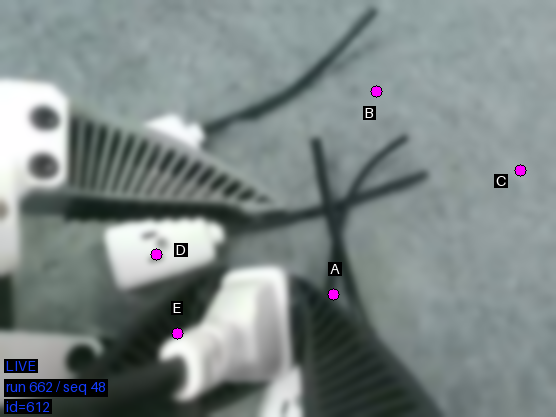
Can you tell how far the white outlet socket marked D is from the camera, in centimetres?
About 23.9 centimeters.

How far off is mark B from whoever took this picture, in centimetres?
About 31.8 centimeters.

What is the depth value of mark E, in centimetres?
About 9.9 centimeters.

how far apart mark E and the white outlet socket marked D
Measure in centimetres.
About 14.6 centimeters.

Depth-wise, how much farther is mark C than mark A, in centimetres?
About 5.7 centimeters.

